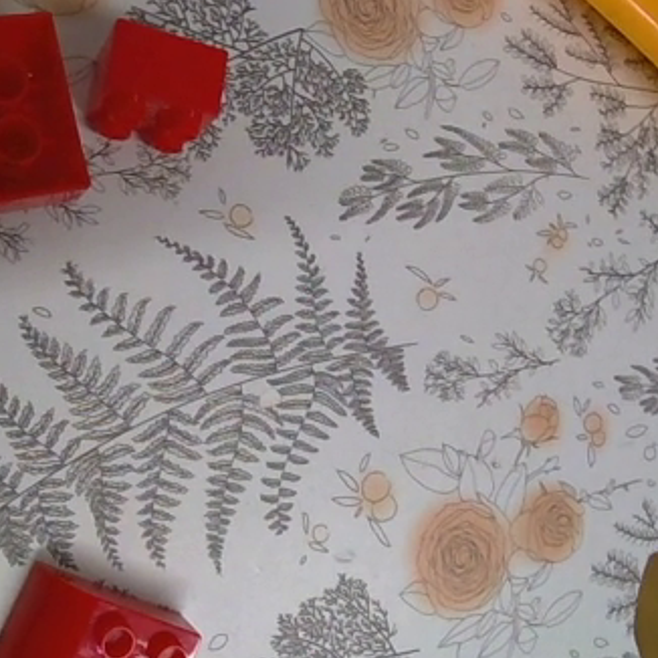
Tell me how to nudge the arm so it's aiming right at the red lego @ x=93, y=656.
4.9 cm to the left; 10.1 cm down.
